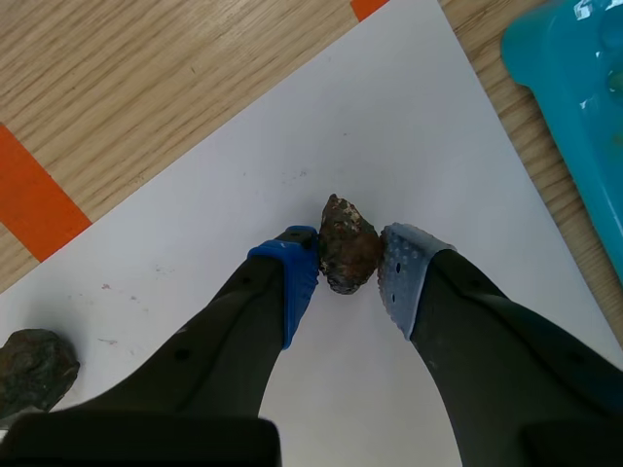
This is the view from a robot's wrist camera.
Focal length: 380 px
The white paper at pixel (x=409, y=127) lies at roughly 11.5 centimetres from the camera.
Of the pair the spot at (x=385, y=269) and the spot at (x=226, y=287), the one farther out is the spot at (x=385, y=269).
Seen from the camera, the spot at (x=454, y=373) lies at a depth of 9.8 centimetres.
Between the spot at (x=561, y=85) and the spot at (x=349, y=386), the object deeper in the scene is the spot at (x=349, y=386).
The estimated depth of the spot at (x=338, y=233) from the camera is 12.3 centimetres.
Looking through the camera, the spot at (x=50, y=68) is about 10.2 centimetres away.
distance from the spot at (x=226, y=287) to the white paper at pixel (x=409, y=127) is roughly 7.1 centimetres
